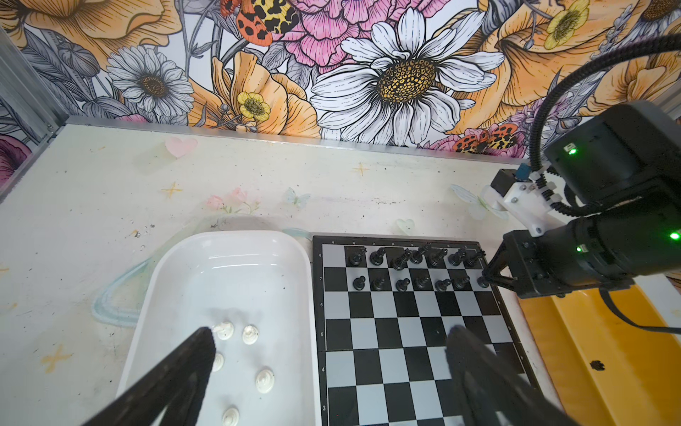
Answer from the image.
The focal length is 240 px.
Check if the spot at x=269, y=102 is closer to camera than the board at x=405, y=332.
Nope.

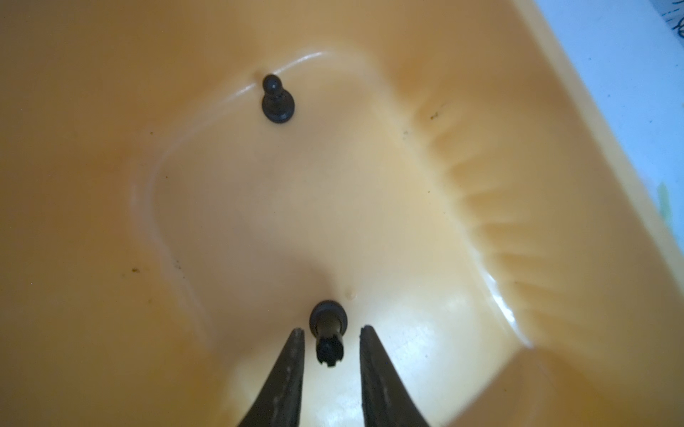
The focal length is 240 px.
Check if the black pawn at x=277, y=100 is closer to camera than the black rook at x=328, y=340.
Nope.

